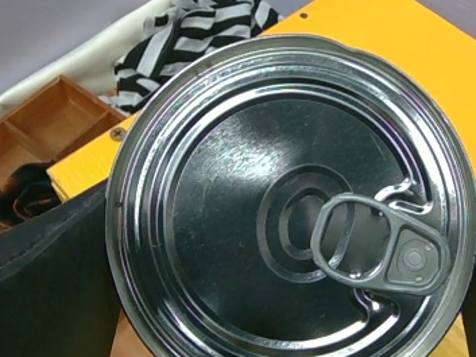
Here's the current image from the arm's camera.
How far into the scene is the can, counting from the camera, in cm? approximately 11.8 centimetres
